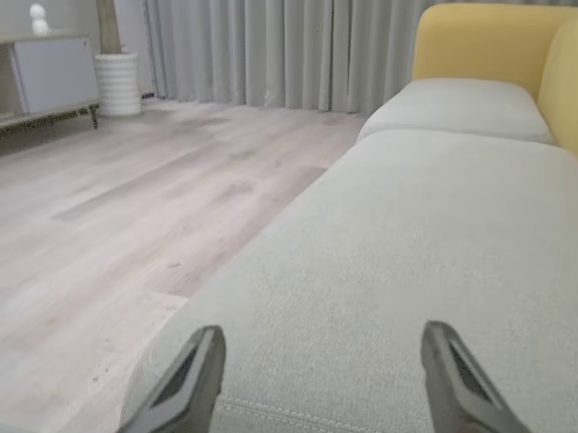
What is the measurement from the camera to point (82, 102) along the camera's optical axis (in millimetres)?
2806

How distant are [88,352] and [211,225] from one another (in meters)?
0.698

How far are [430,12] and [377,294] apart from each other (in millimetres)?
2353

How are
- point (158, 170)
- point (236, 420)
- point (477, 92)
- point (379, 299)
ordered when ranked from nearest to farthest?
point (236, 420) < point (379, 299) < point (477, 92) < point (158, 170)

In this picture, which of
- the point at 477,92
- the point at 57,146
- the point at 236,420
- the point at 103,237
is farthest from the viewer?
the point at 57,146

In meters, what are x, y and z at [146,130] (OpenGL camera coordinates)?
(-0.806, 0.476, -2.935)

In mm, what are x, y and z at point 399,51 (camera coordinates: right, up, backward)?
(711, 1049, -3310)

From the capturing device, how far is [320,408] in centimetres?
38.8

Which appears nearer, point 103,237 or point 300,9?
point 103,237

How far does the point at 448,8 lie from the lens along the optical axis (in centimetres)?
247.7

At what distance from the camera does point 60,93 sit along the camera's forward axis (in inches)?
104.82

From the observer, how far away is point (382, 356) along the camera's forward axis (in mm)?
422

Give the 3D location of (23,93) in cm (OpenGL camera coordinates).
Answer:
(-124.1, 56.4, -246.2)

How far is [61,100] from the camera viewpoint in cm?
266.7

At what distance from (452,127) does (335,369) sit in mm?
1156

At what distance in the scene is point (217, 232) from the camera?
62.52 inches

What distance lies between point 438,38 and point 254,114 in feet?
4.477

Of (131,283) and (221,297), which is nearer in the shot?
(221,297)

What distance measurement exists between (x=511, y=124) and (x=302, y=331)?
4.085ft

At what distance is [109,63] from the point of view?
309.1 centimetres

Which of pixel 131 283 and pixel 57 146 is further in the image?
pixel 57 146

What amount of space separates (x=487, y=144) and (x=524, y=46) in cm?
139.8

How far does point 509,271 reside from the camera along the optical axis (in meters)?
0.552
